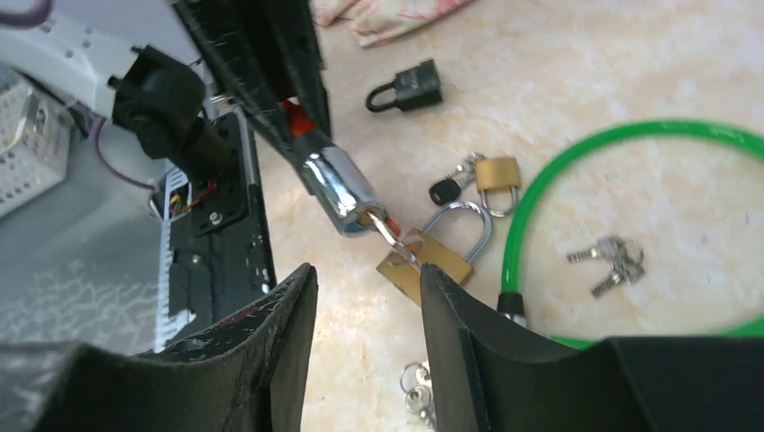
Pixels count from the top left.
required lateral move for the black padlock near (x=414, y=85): Right
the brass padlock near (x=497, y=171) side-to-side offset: Right: 4.2 in
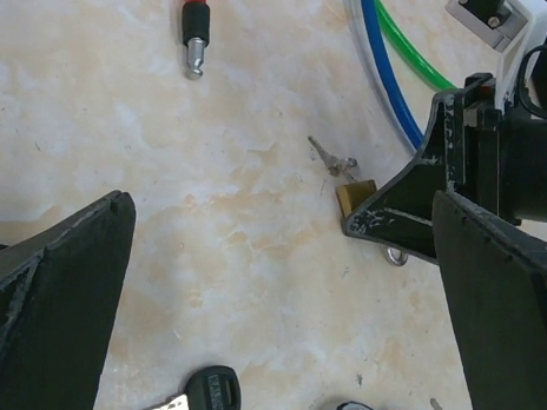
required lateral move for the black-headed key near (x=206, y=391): Left
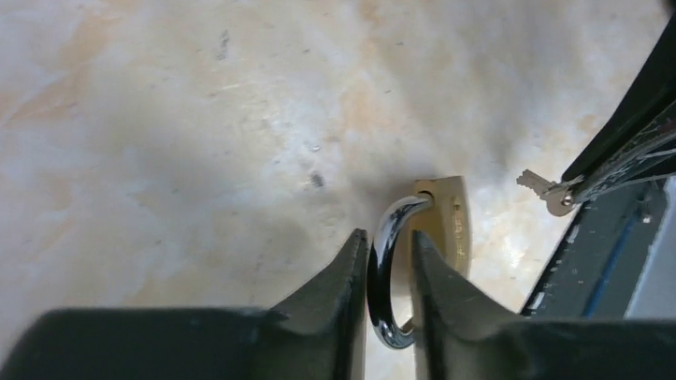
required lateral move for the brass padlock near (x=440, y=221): Right
